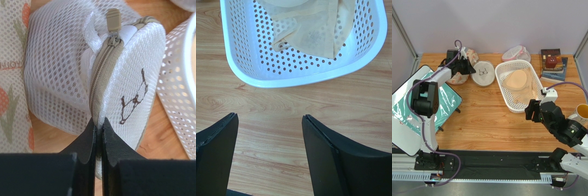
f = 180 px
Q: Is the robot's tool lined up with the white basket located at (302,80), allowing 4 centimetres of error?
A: no
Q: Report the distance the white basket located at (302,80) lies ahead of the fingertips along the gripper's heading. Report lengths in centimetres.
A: 9.6
